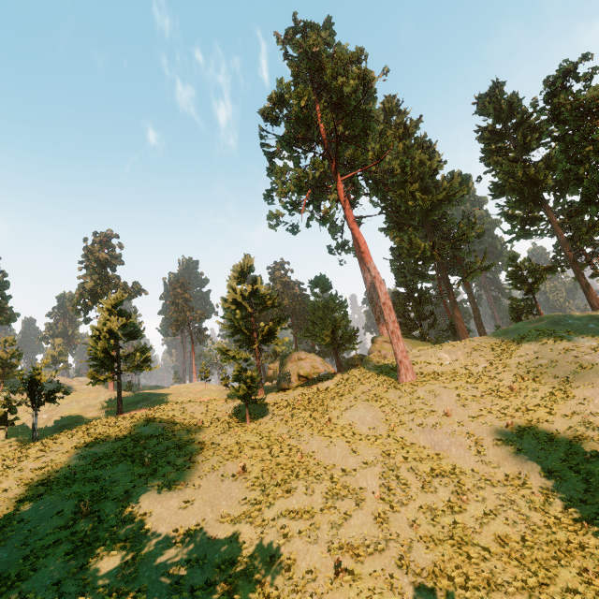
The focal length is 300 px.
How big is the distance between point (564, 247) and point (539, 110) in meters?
21.9

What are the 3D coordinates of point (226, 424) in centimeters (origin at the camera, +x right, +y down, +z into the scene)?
(-620, 1068, 2559)

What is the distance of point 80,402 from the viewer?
129 feet

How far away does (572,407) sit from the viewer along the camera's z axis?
64.5 feet

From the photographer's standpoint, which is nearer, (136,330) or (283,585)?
(283,585)

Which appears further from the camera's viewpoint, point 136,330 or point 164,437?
point 136,330

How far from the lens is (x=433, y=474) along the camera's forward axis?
16.8 metres

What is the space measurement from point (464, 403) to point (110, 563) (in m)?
23.0

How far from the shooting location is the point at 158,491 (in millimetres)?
16797

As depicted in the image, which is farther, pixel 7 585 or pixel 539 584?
pixel 7 585

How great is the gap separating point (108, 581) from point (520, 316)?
50.6m

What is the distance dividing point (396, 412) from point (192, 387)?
168 feet

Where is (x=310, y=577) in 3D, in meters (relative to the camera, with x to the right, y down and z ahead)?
(0.44, 11.40, 12.30)

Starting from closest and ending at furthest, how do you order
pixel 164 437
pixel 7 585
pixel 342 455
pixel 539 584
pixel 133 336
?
pixel 539 584 < pixel 7 585 < pixel 342 455 < pixel 164 437 < pixel 133 336

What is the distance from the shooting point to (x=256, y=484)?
17469mm

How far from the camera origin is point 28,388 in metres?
28.0

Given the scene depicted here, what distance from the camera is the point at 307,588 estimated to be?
1190 cm

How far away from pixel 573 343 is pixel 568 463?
14645mm

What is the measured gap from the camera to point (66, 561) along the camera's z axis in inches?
513

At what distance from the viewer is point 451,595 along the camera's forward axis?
11133mm

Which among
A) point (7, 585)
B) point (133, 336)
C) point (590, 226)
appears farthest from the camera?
point (590, 226)

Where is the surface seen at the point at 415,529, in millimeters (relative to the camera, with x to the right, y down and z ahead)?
(5412, 10759, 14023)

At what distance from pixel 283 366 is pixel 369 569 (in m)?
24.9
